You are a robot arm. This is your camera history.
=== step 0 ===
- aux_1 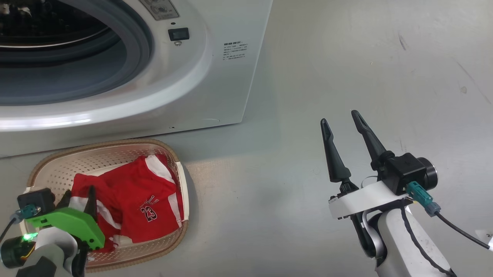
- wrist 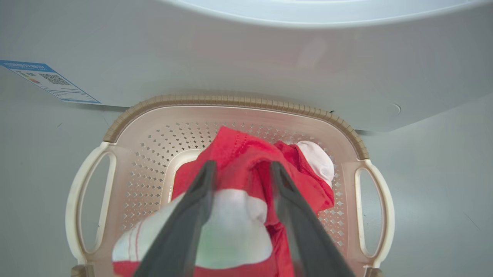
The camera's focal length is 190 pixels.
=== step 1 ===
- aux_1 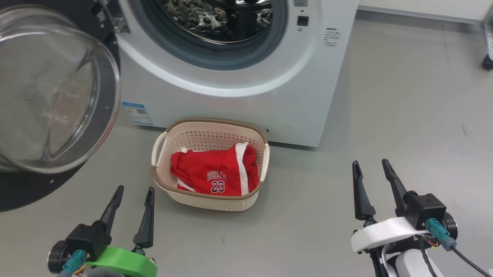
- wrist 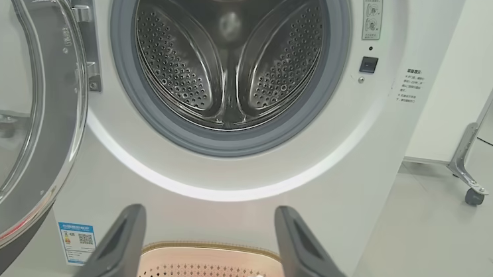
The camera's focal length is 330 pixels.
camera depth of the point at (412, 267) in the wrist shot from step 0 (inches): 15.0
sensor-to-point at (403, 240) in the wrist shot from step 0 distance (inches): 15.2
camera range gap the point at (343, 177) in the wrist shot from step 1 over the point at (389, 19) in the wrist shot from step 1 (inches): 3.5
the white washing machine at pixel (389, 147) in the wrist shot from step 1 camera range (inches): 21.0
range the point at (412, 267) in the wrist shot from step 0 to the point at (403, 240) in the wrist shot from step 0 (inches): 2.5
